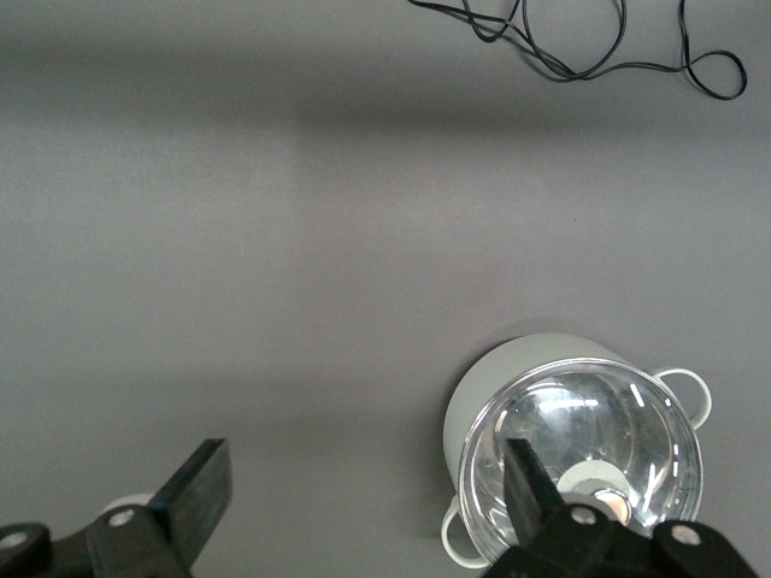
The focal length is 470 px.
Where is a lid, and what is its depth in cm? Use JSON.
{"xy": [611, 436], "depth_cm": 53.4}
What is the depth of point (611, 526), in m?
0.101
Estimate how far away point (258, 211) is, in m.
0.564
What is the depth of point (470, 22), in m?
0.547
